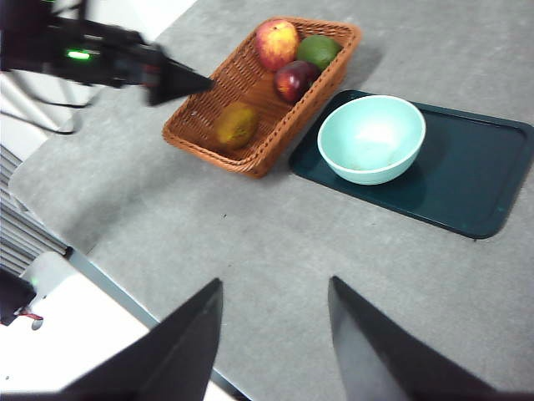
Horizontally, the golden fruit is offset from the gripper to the left.
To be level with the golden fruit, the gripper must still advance 42.5 centimetres.
